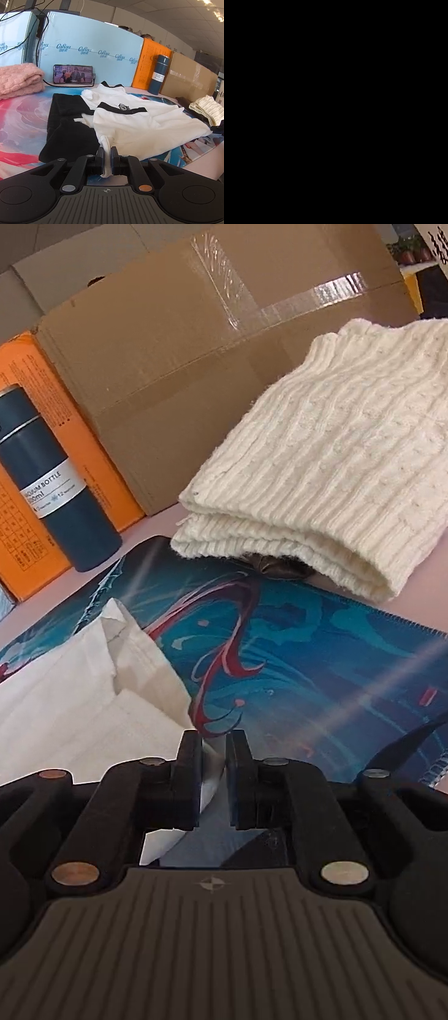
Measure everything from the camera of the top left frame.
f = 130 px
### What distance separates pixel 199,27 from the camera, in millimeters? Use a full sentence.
From where the picture was taken, pixel 199,27 is about 2602 mm away.

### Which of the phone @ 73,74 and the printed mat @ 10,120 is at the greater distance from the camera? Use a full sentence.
In terms of distance to the camera, between the phone @ 73,74 and the printed mat @ 10,120 the larger belongs to the phone.

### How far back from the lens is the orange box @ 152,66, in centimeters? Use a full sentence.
In camera coordinates, the orange box @ 152,66 has a depth of 69.5 cm.

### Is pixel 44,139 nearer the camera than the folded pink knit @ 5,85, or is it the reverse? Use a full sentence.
Between pixel 44,139 and the folded pink knit @ 5,85, the one that comes first in depth is pixel 44,139.

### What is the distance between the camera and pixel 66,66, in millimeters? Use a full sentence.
In this image, the depth of pixel 66,66 is roughly 465 mm.

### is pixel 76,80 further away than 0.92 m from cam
No

